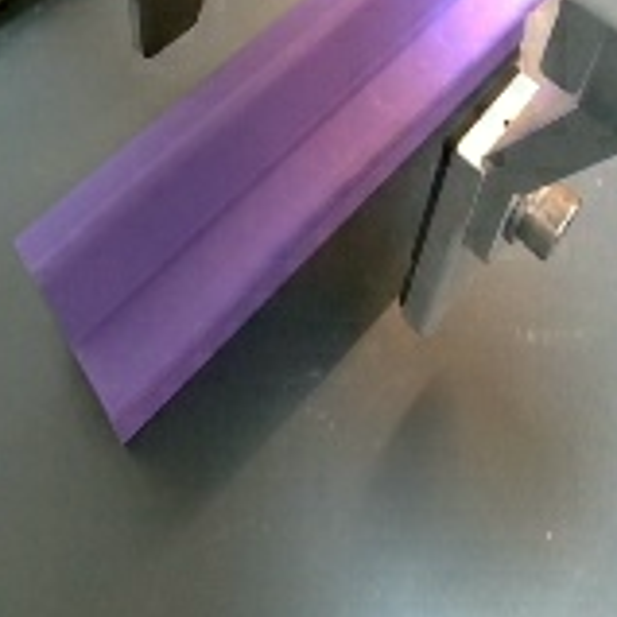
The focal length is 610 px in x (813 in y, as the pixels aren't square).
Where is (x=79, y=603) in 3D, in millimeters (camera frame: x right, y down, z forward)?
(-49, 47, 127)

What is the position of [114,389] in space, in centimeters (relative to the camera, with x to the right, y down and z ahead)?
(-3.8, 1.2, 11.7)

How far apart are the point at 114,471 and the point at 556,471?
0.10 metres

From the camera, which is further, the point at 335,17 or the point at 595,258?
the point at 595,258

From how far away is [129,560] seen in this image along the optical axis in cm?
13.1

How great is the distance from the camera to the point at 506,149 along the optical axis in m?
0.11

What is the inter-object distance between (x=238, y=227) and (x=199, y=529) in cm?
5.1

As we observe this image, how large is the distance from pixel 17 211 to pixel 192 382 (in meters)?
0.07

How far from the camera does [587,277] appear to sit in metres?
0.16

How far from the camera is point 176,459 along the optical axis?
14.0cm

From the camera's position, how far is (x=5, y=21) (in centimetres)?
19.8

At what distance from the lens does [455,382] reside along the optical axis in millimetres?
149

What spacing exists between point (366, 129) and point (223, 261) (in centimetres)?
4.3

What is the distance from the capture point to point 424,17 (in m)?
0.15

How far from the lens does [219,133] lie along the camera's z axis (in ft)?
0.41

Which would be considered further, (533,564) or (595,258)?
(595,258)

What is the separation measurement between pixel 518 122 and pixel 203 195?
62 millimetres

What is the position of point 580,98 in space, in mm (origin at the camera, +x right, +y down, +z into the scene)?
(42, -25, 97)

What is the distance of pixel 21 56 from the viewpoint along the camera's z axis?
19.1 centimetres

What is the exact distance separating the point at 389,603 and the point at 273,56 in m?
0.09
